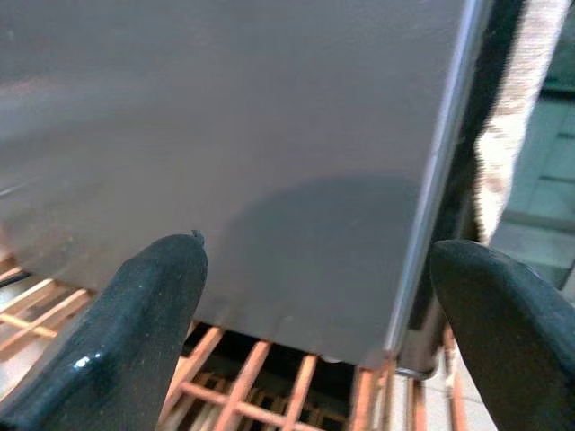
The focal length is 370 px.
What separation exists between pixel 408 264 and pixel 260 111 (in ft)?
0.47

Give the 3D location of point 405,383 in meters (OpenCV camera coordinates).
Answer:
(0.097, 0.142, 0.309)

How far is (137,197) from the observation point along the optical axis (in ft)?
1.00

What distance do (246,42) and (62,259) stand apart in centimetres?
30.9

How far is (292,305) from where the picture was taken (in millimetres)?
312

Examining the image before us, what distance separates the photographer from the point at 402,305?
0.899ft

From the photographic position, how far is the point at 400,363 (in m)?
0.31

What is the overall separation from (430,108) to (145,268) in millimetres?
185

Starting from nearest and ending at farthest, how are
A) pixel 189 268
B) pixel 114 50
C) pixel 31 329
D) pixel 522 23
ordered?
pixel 189 268
pixel 522 23
pixel 114 50
pixel 31 329

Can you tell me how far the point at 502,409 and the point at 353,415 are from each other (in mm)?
246

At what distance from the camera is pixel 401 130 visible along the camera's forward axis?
0.22 metres

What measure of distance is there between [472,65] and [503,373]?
6.80 inches

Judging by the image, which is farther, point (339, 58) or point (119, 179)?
point (119, 179)

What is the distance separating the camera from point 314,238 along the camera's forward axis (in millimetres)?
271

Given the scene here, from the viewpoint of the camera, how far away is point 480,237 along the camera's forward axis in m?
0.23

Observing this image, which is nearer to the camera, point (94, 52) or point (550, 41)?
point (550, 41)

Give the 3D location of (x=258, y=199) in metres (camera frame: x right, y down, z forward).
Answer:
(-0.023, -0.012, 0.270)

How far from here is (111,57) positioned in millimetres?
252

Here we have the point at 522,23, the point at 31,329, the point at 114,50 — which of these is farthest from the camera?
the point at 31,329

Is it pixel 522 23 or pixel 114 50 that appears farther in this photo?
pixel 114 50

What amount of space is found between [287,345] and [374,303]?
4.07 inches

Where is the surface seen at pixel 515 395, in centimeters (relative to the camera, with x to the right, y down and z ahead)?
(4.2, 3.4, 6.9)

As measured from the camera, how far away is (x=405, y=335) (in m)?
0.29
